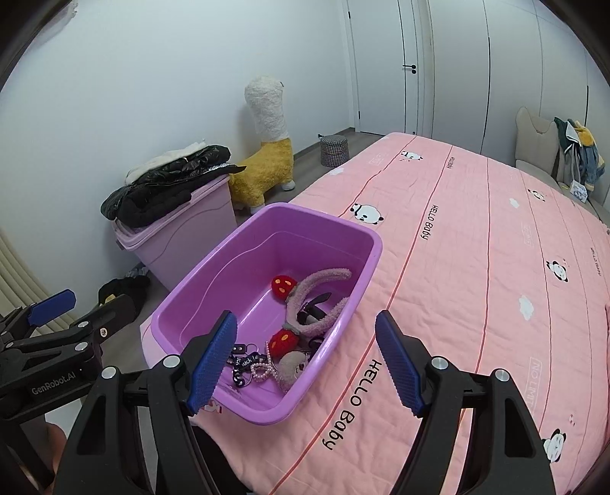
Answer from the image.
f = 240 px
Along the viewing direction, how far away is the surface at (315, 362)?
25.4 cm
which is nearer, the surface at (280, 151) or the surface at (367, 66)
the surface at (280, 151)
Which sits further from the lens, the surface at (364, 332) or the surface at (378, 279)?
the surface at (378, 279)
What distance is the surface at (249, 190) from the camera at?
147.4 cm
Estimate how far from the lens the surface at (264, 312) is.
51.4 cm
